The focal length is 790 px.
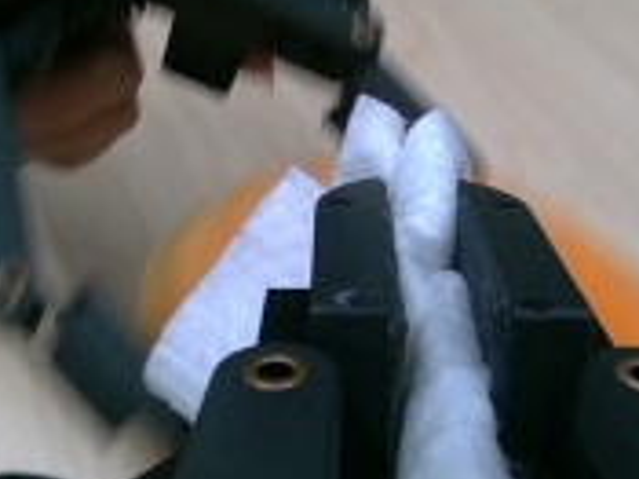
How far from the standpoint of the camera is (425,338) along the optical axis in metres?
0.091

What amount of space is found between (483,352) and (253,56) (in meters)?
0.104

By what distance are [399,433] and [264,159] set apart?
23.0cm

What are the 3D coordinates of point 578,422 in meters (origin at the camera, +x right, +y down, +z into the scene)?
(0.022, 0.016, 0.069)

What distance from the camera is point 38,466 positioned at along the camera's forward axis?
0.230 metres

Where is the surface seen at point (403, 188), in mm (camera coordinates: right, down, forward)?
(13, -8, 125)

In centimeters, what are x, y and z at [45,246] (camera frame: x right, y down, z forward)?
(-9.6, 0.2, 27.9)

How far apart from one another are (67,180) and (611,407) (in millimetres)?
263

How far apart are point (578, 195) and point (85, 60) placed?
19.0 cm

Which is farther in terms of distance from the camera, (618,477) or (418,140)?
(418,140)

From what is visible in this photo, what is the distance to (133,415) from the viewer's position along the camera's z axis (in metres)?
0.127

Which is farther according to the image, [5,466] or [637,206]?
[637,206]

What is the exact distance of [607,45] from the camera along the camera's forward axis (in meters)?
0.351

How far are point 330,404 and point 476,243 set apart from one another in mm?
35

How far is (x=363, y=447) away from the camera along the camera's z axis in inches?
3.09

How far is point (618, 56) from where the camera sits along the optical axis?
346mm

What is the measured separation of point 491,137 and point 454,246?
0.214m

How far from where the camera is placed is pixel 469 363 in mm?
87

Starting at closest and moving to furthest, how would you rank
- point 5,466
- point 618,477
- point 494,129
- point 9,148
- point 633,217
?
point 618,477 < point 9,148 < point 5,466 < point 633,217 < point 494,129

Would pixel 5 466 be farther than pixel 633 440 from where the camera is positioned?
Yes

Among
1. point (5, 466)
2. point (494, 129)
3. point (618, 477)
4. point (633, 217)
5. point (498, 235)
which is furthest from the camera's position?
point (494, 129)

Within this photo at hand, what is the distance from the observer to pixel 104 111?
19.5cm

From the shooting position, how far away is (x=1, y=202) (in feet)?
0.432
